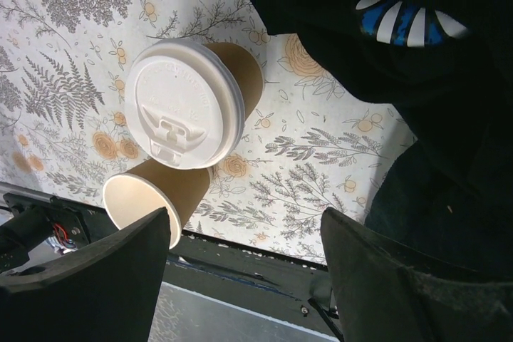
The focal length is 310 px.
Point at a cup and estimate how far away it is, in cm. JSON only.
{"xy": [154, 187], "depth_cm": 26.4}
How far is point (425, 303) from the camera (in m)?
0.062
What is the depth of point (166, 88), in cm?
19.8
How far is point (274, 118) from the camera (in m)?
0.289
